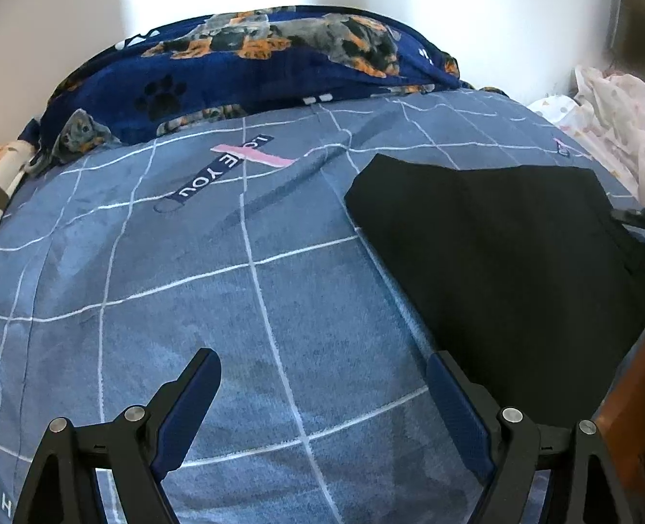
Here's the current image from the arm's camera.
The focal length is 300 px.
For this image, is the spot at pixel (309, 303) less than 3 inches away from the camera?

No.

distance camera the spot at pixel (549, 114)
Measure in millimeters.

688 millimeters, roughly.

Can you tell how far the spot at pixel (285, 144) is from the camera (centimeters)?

It's about 32.8 centimeters away.

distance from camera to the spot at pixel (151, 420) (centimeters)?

It's 6.5 centimeters away.

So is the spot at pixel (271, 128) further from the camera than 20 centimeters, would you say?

Yes.

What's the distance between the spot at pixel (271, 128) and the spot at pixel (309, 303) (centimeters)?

They're about 26.4 centimeters apart.

